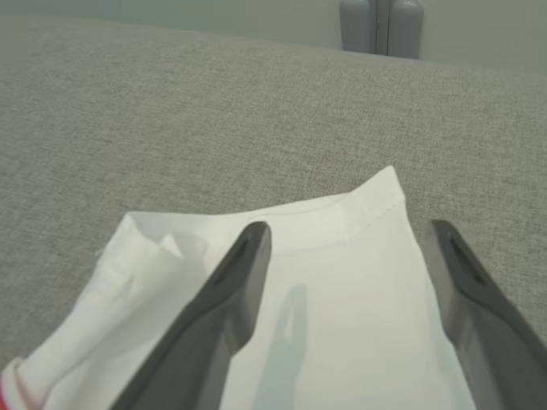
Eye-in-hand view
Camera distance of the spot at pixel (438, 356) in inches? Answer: Around 4.5 inches.
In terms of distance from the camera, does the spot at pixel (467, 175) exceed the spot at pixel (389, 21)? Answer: No.
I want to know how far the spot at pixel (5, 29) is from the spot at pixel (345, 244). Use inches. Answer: Around 10.6 inches.
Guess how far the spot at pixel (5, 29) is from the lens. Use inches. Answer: Around 10.7 inches.
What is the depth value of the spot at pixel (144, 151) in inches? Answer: Around 7.2 inches.
